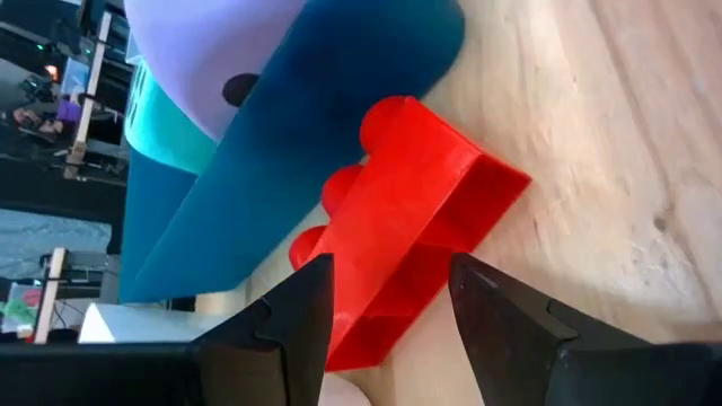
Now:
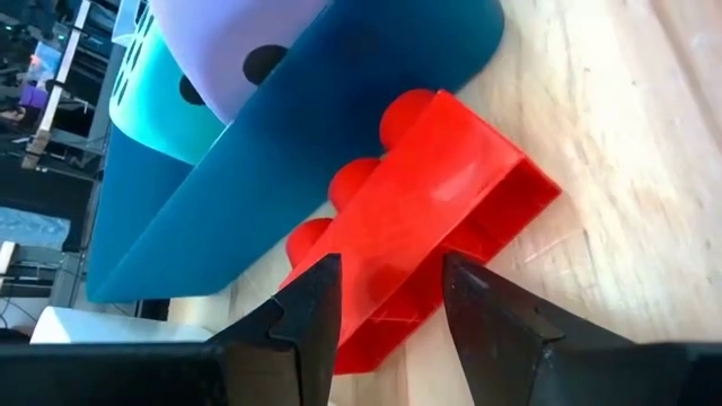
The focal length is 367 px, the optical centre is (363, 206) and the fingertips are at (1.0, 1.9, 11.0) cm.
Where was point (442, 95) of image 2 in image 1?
[409, 102]
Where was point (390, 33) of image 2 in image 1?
[352, 50]
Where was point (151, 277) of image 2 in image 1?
[174, 277]
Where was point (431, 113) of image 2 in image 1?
[401, 119]
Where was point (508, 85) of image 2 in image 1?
[470, 84]
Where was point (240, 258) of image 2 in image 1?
[248, 258]
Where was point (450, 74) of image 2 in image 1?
[418, 79]
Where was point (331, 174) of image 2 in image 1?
[322, 180]
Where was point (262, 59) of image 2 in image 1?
[238, 85]
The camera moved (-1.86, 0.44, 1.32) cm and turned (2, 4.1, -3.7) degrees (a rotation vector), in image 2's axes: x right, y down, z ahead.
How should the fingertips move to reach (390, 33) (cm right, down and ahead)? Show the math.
Same point in image 1: (352, 50)
Lens distortion: small
Without the rotation = (352, 50) rotated by (-2, -4.1, 3.7) degrees = (336, 63)
Shift in x = 336 - 390 = -54 px
Pixels from centre = 336 - 363 = -27 px
Depth = (focal length × move right - pixels from centre × move ahead) / shift = (367 × (-1.86) - (-27) × 1.32) / (-54) = (-682.62 - (-35.64)) / (-54) = -646.98 / (-54) = 12.0 cm
Right of the camera = (x - centre x) × depth / focal length = (390 - 363) × 12.0 / 367 = 0.9 cm
Down from the camera = (y - centre y) × depth / focal length = (33 - 206) × 12.0 / 367 = -5.7 cm
From the fingertips = (right, down, depth) - fingertips = (0.9, -5.7, 12.0) - (1.0, 1.9, 11.0) = (-0.1, -7.6, 1.0) cm
If I closed now, would that point be between the fingertips? no
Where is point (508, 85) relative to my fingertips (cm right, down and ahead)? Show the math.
Same point in image 1: (470, 84)
Lens distortion: small
Without the rotation = (470, 84) rotated by (-2, -4.1, 3.7) degrees = (448, 106)
Shift in x = 448 - 508 = -60 px
Pixels from centre = 448 - 363 = 85 px
Depth = (focal length × move right - pixels from centre × move ahead) / shift = (367 × (-1.86) - 85 × 1.32) / (-60) = (-682.62 - 112.2) / (-60) = -794.82 / (-60) = 13.2 cm
Right of the camera = (x - centre x) × depth / focal length = (508 - 363) × 13.2 / 367 = 5.2 cm
Down from the camera = (y - centre y) × depth / focal length = (85 - 206) × 13.2 / 367 = -4.4 cm
From the fingertips = (right, down, depth) - fingertips = (5.2, -4.4, 13.2) - (1.0, 1.9, 11.0) = (4.2, -6.3, 2.2) cm
If I closed now, would that point be between the fingertips? no
